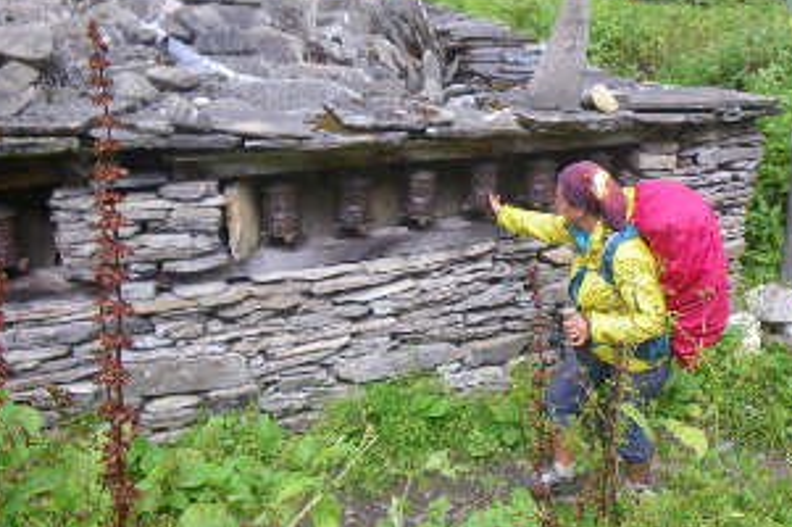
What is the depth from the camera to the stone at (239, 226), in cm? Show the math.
Opposite edges: (237, 181), (246, 259)
True span across the view ≈ 33.2 cm
Span in the image = √((246 − 237)² + (259 − 181)²) = 79 px
Focal length ≈ 820 px
Distance from the camera = focal length × true span ÷ span in the image = 820 × 33.2 ÷ 79 = 344.6 cm
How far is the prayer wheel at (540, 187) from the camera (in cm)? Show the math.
Opposite edges: (542, 157), (538, 210)
True span across the view ≈ 27.9 cm
Span in the image = √((542 − 538)² + (210 − 157)²) = 53 px
Distance from the camera = focal length × true span ÷ span in the image = 820 × 27.9 ÷ 53 = 431.7 cm
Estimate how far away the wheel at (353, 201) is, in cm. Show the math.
Opposite edges: (353, 174), (353, 237)
True span across the view ≈ 29.3 cm
Span in the image = 237 − 174 = 63 px
Distance from the camera = focal length × true span ÷ span in the image = 820 × 29.3 ÷ 63 = 381.4 cm
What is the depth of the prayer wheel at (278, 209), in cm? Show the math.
Opposite edges: (278, 181), (283, 246)
True span across the view ≈ 29.5 cm
Span in the image = √((283 − 278)² + (246 − 181)²) = 65 px
Distance from the camera = focal length × true span ÷ span in the image = 820 × 29.5 ÷ 65 = 372.2 cm
